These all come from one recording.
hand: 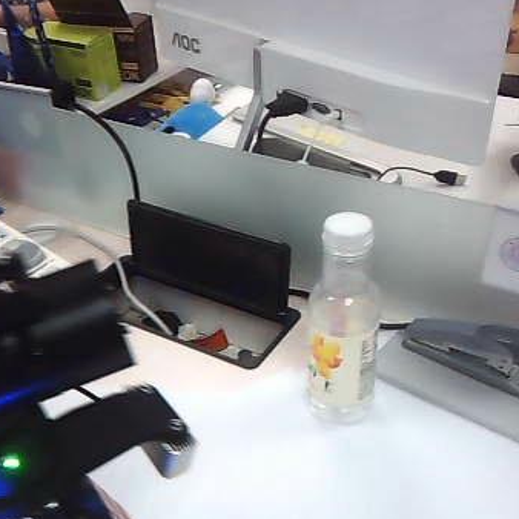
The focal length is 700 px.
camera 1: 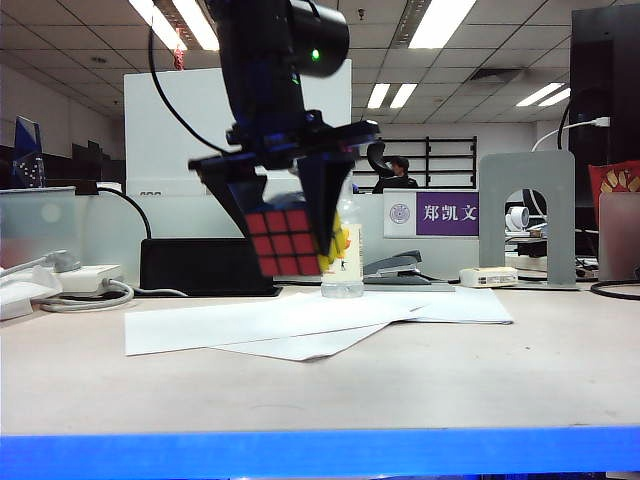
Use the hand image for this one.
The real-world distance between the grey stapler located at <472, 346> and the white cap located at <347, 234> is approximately 226 millimetres.
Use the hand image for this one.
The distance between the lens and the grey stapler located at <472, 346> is 713 millimetres.
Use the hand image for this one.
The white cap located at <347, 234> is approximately 40 millimetres in width.
